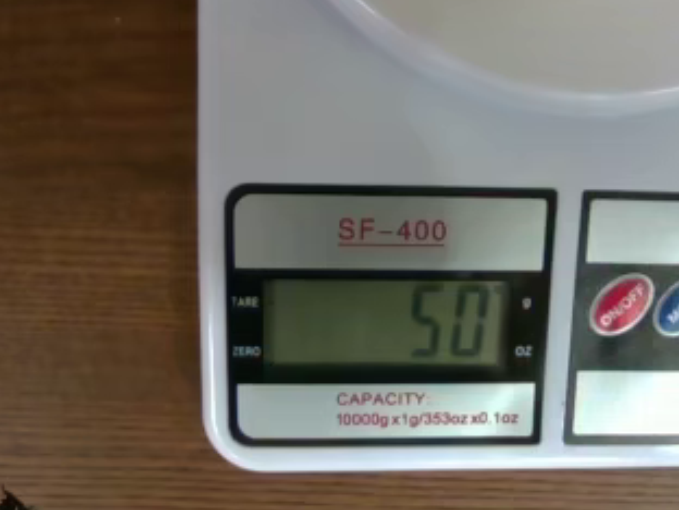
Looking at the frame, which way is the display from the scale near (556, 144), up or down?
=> down
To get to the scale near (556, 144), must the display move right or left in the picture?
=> right
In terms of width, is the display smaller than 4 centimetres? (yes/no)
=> Yes.
